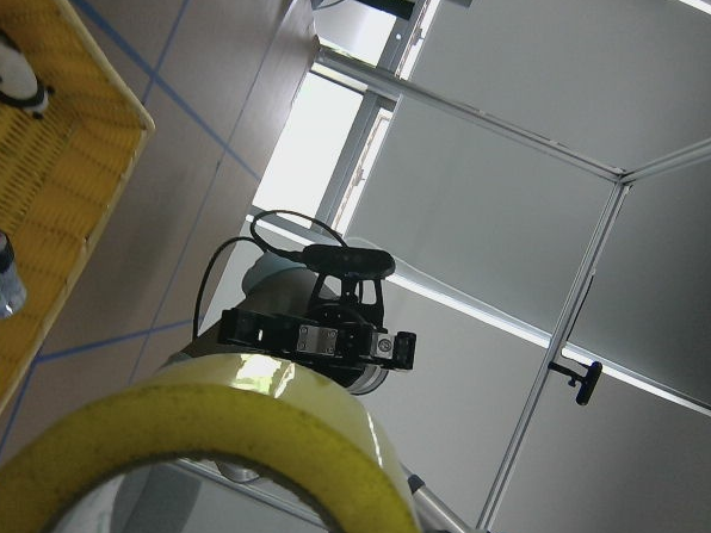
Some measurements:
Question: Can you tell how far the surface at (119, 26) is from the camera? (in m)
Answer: around 0.615 m

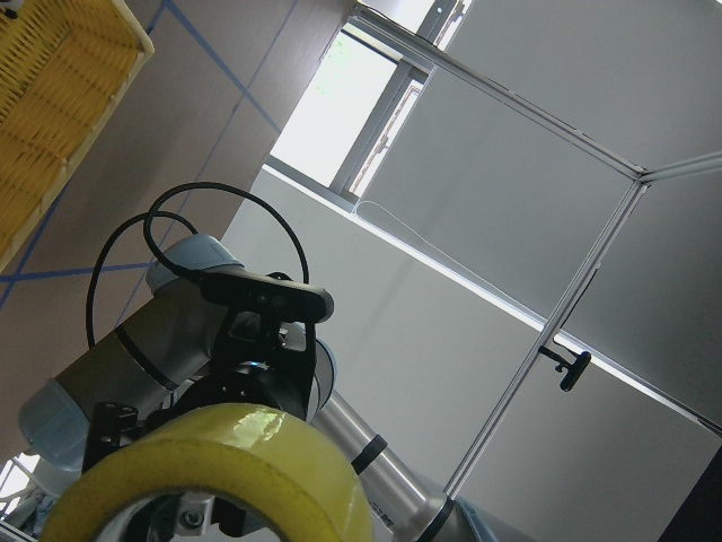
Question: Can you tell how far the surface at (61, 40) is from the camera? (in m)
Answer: around 0.508 m

